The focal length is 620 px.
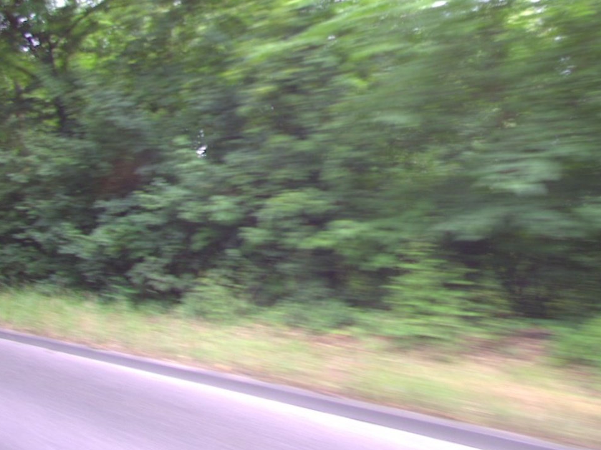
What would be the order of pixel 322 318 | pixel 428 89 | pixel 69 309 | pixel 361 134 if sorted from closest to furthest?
pixel 428 89 → pixel 322 318 → pixel 361 134 → pixel 69 309

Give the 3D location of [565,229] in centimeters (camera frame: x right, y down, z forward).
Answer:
(312, 6, 725)

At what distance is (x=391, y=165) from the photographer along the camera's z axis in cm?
1039

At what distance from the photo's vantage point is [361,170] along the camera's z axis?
9848mm

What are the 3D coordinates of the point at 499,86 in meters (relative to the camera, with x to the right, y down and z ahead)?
(2.66, -1.80, 8.24)

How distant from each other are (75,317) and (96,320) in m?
0.60

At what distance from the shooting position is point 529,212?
6418 millimetres

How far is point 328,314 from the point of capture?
26.7ft

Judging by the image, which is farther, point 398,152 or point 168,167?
point 398,152

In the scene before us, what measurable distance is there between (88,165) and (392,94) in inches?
233

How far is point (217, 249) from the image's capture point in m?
10.3

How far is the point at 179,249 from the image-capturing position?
408 inches

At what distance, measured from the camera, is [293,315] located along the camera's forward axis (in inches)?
334

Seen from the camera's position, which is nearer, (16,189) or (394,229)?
(394,229)

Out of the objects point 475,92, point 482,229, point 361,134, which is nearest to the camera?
point 482,229

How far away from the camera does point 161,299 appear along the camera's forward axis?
1070 cm

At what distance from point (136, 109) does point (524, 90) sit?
19.1 ft

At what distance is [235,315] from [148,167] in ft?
14.5

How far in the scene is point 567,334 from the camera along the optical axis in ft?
22.2

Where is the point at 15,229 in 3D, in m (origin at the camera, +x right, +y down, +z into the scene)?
(-5.91, 0.09, 13.05)

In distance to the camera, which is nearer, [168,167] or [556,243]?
[556,243]

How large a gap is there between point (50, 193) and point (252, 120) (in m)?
5.35

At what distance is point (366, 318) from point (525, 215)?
244 centimetres
